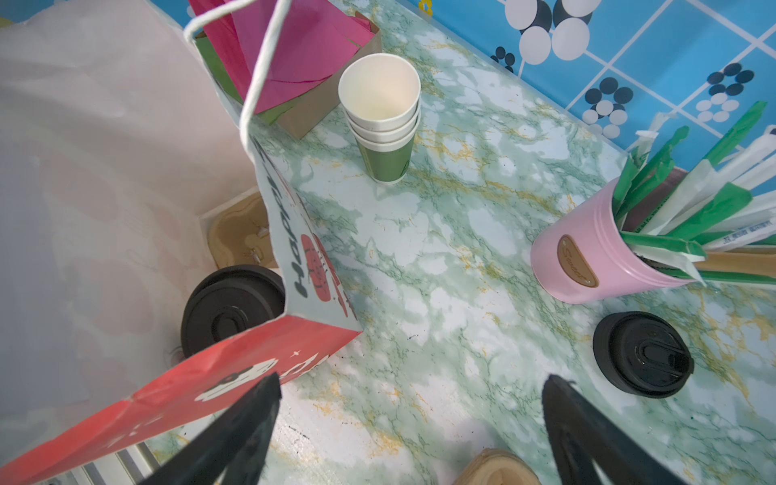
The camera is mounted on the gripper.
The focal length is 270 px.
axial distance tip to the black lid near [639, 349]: 164 millimeters
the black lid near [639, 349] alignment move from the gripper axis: Right 269 millimeters, down 158 millimeters
